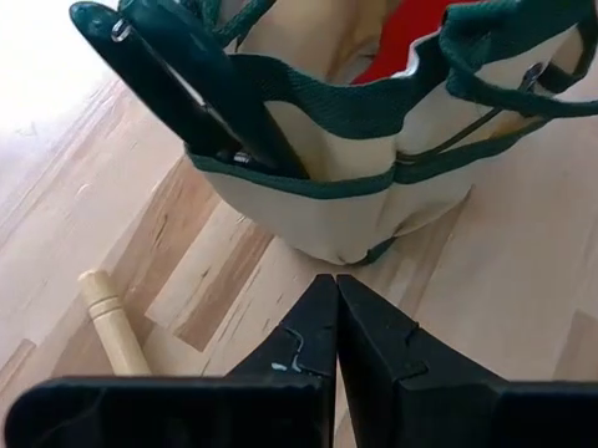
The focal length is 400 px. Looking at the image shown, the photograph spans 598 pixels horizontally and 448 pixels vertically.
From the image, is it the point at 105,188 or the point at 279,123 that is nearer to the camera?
the point at 279,123

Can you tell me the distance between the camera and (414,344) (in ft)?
0.221

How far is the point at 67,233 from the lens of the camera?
0.265m

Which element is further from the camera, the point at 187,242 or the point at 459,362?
the point at 187,242

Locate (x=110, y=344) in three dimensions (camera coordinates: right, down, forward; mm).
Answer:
(-104, 66, 219)

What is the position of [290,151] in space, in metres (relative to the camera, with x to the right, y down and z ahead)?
(-0.003, -0.026, 0.147)

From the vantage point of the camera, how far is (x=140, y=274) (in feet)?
0.835

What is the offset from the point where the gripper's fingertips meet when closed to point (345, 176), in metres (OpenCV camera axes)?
(0.009, -0.038, 0.042)

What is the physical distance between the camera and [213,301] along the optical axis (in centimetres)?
24.8

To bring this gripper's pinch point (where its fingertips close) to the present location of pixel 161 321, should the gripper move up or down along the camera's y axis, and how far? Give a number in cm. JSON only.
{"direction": "down", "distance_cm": 4.0}

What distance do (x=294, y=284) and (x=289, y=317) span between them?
0.174m

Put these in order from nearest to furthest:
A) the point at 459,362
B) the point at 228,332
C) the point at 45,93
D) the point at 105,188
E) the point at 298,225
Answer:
the point at 459,362 → the point at 298,225 → the point at 228,332 → the point at 105,188 → the point at 45,93

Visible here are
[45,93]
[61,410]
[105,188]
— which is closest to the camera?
[61,410]

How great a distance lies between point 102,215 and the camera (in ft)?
0.881

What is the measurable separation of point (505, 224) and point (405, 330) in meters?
0.223

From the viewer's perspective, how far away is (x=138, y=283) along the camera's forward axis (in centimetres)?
25.3

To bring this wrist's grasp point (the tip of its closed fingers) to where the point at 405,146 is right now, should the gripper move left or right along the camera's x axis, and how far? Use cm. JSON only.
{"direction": "right", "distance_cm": 2.9}

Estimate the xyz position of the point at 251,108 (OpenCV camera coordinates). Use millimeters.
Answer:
(-15, -37, 129)

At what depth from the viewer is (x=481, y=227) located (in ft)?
0.859

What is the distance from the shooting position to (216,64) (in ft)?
0.387

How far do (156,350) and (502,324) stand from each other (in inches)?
8.17

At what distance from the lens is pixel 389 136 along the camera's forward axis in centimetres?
13.8

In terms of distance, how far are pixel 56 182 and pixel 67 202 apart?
19 mm

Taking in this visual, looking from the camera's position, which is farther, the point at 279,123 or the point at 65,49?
the point at 65,49

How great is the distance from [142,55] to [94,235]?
0.178 metres

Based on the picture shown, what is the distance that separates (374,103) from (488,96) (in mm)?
38

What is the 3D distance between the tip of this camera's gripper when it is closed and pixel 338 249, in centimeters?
9.9
